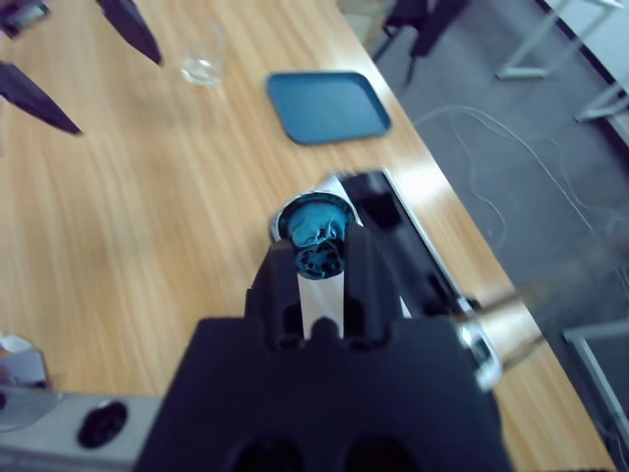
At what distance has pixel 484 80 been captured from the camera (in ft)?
7.823

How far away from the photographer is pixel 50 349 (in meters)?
0.314

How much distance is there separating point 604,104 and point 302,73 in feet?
11.475

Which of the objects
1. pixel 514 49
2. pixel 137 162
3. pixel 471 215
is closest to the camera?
pixel 137 162

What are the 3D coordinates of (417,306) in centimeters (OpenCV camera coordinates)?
(7.2, 4.3, 22.2)

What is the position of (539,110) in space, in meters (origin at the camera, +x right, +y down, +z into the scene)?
(1.858, -1.193, 2.473)

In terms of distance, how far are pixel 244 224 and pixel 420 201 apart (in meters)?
0.342

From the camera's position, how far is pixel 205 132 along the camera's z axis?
0.482 m

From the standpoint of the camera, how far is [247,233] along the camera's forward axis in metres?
0.436

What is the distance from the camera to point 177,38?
1.775 feet

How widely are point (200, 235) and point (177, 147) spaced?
154 mm

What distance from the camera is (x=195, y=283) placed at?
15.23 inches

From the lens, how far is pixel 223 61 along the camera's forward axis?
0.552 meters

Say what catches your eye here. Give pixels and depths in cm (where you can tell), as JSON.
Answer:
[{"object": "tray", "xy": [326, 104], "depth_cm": 59.0}, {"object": "teal coffee capsule", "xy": [313, 224]}, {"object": "glass", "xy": [203, 54]}]

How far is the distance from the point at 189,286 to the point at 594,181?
3.101 m

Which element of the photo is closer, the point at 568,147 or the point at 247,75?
the point at 247,75

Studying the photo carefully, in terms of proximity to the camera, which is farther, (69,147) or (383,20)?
(383,20)

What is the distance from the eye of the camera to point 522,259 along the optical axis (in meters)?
1.705
